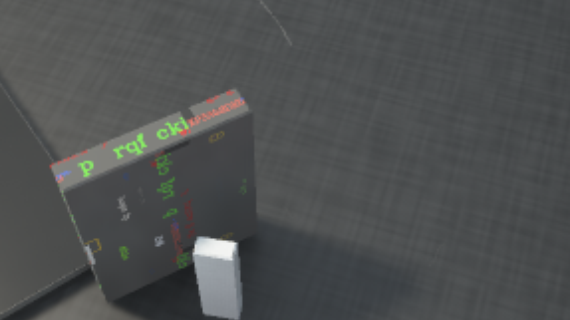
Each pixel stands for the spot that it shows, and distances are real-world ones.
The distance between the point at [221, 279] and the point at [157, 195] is 4.0 centimetres.
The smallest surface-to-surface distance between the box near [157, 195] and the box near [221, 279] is 1.8 centimetres.
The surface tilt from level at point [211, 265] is 89°.
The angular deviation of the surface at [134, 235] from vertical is 0°.
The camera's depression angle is 56°.
